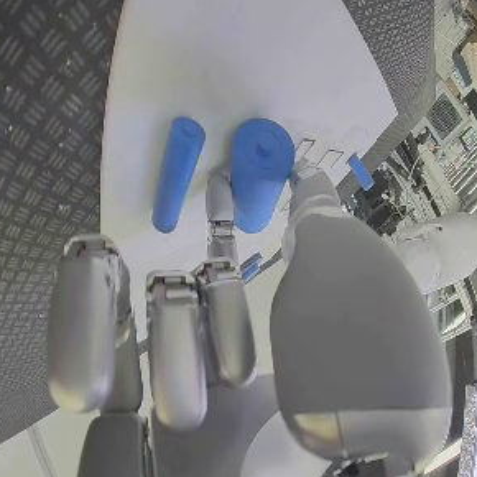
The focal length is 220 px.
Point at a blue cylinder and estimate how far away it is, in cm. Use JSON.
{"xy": [185, 138], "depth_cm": 7.7}
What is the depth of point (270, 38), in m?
0.080
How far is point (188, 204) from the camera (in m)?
0.135
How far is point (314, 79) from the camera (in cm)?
11.9
